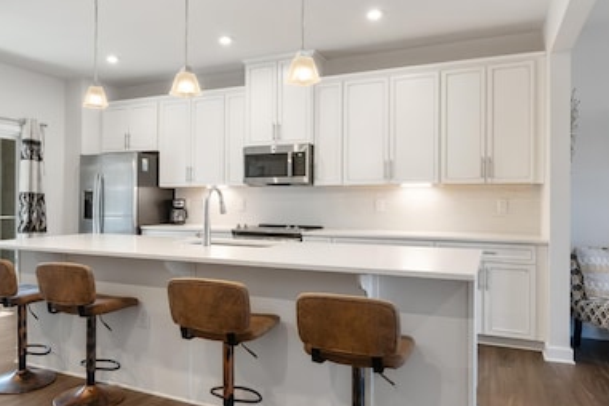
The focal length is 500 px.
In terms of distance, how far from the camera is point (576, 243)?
16.0 feet

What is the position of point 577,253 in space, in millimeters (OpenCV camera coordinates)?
(2270, 421, 4503)

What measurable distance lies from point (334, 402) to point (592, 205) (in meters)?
3.36

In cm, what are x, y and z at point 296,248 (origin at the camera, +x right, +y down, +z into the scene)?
(-6, 28, 316)

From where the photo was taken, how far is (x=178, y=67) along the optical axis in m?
5.79

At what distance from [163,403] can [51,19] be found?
332 cm

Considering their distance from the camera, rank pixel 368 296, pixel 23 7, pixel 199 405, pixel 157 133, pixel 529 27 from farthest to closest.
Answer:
pixel 157 133 → pixel 529 27 → pixel 23 7 → pixel 199 405 → pixel 368 296

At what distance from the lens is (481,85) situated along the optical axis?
15.2 ft

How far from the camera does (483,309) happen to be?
443 cm

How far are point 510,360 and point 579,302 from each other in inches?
31.5

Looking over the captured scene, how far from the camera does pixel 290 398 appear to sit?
2.81 metres

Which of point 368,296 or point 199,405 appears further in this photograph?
point 199,405

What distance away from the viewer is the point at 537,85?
14.7 ft

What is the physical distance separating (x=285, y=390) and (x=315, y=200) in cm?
297

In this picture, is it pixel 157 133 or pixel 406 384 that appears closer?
pixel 406 384

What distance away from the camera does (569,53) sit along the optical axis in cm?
416

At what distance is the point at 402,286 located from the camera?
8.46 ft

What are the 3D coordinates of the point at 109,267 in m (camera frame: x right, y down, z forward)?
(-1.34, 0.44, 3.29)

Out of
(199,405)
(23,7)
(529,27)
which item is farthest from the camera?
(529,27)

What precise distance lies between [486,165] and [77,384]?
3.79m

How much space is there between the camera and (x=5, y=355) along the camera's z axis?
3.76 meters

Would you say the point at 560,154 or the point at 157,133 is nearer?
the point at 560,154

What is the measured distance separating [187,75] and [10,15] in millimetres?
2022
